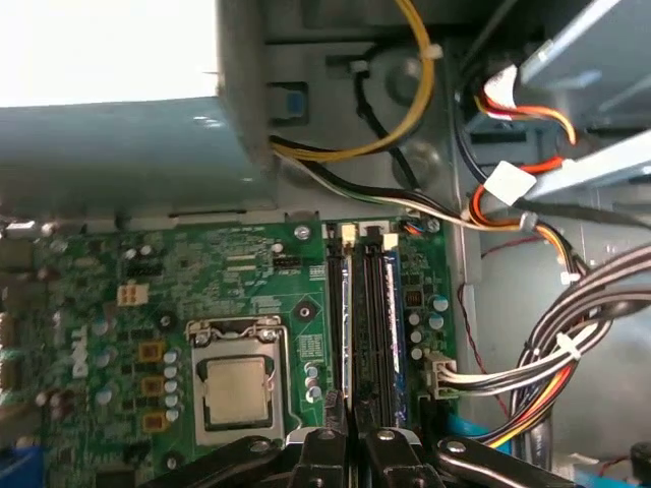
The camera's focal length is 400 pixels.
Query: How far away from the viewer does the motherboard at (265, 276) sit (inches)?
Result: roughly 9 inches
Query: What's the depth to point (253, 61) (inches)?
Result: roughly 6 inches
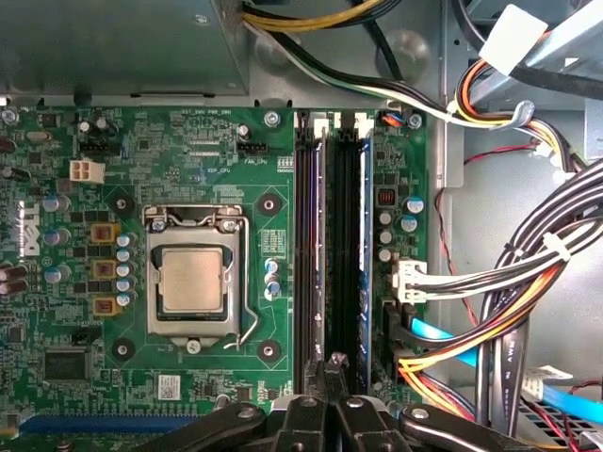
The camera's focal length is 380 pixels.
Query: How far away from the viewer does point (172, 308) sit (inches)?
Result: roughly 7 inches
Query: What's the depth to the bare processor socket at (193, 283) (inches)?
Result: roughly 7 inches
